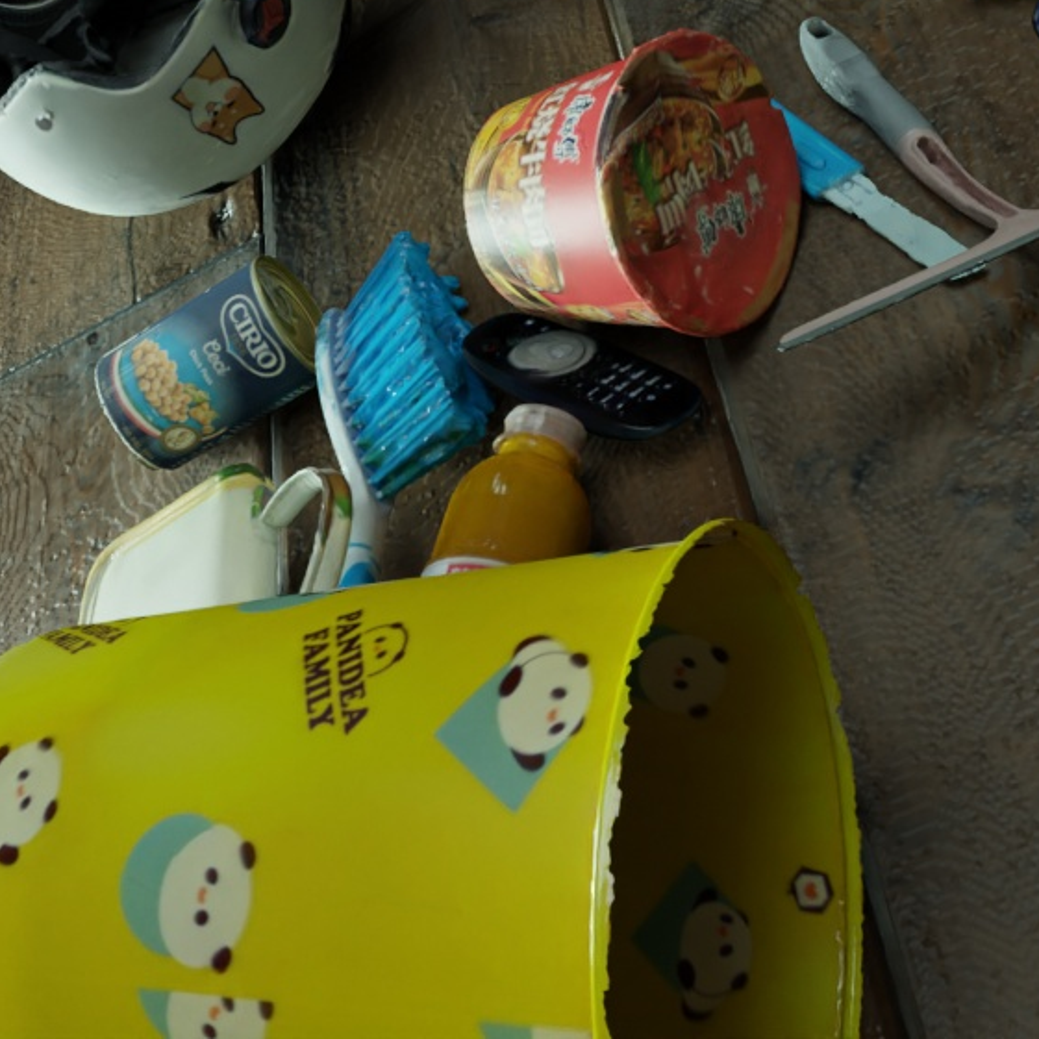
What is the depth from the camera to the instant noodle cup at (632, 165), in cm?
79.6
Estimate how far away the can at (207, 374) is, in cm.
91.9
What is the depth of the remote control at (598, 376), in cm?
80.1
